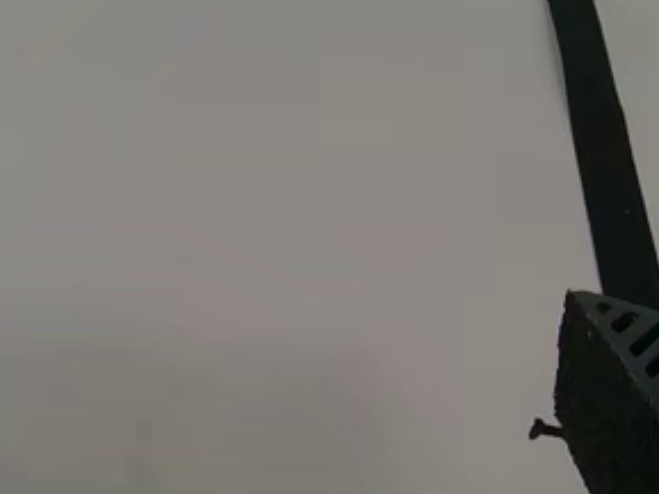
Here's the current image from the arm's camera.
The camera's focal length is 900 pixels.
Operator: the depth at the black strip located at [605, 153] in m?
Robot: About 0.394 m
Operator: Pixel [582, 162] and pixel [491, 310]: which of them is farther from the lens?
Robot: Pixel [582, 162]
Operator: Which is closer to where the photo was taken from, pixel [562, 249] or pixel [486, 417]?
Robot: Pixel [486, 417]
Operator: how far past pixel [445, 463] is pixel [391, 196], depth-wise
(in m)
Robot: About 0.085 m
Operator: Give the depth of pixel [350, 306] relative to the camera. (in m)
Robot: About 0.338 m
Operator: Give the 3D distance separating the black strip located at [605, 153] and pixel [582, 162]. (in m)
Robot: About 0.013 m
